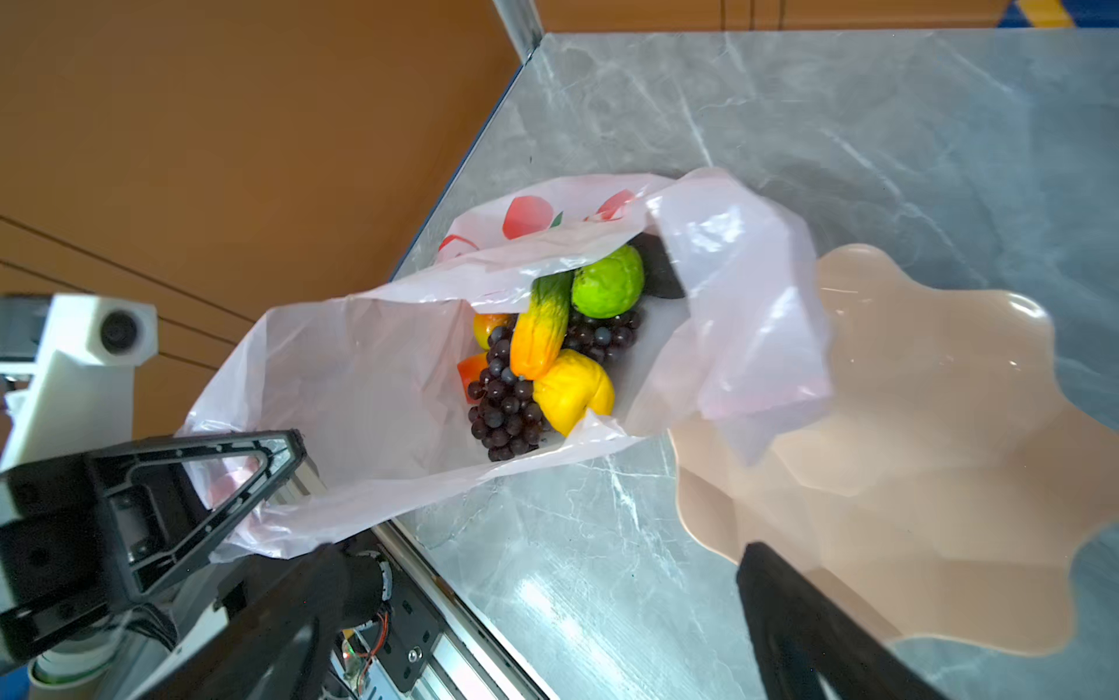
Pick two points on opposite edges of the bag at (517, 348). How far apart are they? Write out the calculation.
True size ~ 30.0 cm
Opposite edges: (187, 417), (815, 286)
Size in the image = sqrt((815 - 187)**2 + (417 - 286)**2) = 642 px
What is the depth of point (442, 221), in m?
0.612
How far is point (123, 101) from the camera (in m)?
0.385
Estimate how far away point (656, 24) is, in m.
0.575
